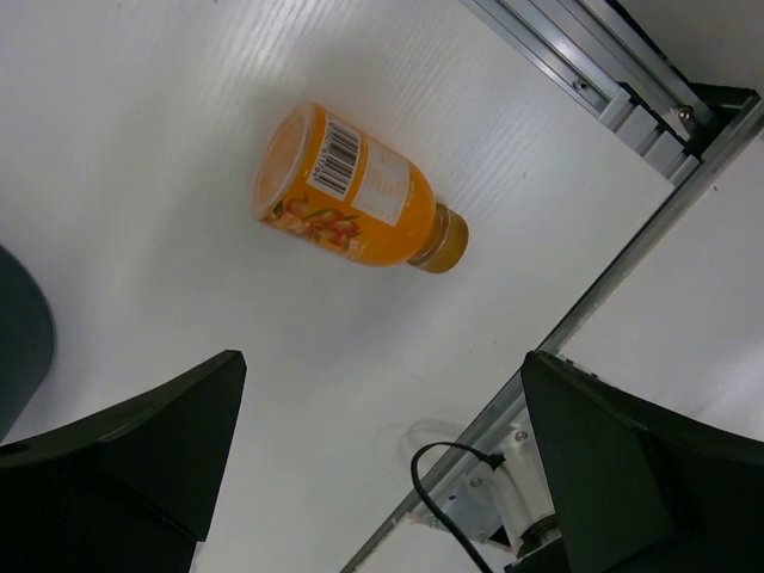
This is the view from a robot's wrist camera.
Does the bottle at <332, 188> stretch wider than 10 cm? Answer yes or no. no
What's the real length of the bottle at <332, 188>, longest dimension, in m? 0.122
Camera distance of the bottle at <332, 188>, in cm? 21.3
